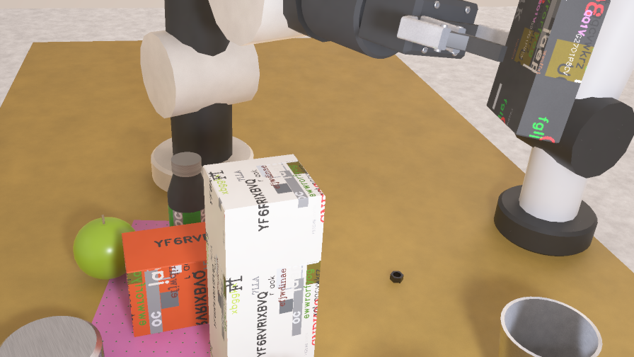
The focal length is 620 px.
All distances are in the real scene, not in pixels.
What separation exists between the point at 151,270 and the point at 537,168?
1.480ft

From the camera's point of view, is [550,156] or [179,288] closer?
[179,288]

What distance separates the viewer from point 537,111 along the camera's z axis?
35.9 cm

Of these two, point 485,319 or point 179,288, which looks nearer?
point 179,288

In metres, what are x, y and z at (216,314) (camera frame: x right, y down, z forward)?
(-0.082, 0.111, 0.501)

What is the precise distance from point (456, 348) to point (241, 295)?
0.25 meters

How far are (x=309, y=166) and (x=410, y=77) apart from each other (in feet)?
1.49

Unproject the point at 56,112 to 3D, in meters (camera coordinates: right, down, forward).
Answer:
(-0.426, -0.107, 1.012)

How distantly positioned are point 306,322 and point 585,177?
384 mm

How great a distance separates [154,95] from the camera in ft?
2.55

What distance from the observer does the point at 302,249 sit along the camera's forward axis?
453 millimetres

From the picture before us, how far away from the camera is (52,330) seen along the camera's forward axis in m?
0.53

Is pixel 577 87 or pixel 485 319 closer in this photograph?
pixel 577 87

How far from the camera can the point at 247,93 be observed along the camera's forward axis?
787mm

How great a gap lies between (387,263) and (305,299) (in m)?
0.24

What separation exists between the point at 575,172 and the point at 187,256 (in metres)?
0.42

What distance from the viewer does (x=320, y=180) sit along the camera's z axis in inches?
33.96

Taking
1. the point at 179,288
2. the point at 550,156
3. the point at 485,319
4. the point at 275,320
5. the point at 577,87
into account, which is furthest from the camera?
the point at 550,156

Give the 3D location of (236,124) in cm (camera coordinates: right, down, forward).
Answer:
(-13.2, -8.9, 101.3)

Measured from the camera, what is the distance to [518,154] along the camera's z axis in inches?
109.97

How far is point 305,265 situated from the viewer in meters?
0.46

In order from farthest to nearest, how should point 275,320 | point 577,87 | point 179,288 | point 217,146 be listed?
point 217,146 > point 179,288 > point 275,320 > point 577,87

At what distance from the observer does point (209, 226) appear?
47.7cm
